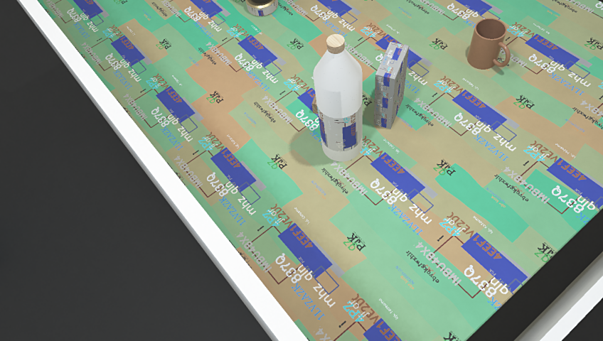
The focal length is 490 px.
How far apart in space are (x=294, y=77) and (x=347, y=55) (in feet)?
1.215

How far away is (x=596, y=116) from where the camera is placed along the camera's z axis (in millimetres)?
1046

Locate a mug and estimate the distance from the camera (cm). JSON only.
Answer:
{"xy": [487, 48], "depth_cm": 108.8}

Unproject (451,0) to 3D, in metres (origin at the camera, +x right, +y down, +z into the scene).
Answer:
(0.389, -0.443, 1.273)

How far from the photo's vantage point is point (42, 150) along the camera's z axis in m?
2.027

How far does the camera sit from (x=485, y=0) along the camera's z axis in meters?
1.260

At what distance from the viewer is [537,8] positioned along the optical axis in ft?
4.024

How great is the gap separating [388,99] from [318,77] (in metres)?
0.204

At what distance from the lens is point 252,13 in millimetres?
1317

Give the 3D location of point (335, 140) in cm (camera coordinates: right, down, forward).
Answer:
(6.8, -6.1, 99.0)

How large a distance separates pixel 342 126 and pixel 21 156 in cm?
163.9

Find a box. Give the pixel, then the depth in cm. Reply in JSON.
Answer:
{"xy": [390, 84], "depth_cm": 96.2}

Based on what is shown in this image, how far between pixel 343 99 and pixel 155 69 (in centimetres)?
60.5

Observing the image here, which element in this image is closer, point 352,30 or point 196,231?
point 196,231

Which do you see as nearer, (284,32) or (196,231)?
(196,231)

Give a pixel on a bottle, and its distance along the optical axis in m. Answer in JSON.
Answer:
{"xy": [339, 101], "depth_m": 0.880}

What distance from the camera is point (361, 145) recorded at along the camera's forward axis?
1.057 m

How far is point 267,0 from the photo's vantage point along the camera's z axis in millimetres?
1285

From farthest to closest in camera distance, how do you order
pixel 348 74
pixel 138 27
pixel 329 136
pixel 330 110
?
pixel 138 27, pixel 329 136, pixel 330 110, pixel 348 74

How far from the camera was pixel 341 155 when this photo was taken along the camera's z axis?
1.037 metres
